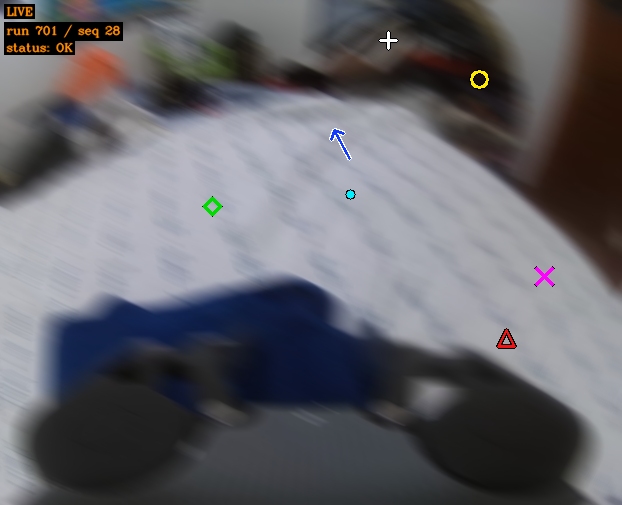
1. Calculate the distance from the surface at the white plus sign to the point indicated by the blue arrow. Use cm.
109.3 centimeters
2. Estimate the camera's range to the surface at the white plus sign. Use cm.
106.5 centimeters
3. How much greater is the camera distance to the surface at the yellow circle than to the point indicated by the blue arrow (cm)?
60.4 centimeters
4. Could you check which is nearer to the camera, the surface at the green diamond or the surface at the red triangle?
the surface at the red triangle
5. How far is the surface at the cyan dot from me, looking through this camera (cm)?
33.6 centimeters
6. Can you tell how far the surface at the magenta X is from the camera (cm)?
26.0 centimeters
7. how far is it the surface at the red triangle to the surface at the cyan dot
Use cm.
23.3 centimeters
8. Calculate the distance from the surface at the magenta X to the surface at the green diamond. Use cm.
40.1 centimeters
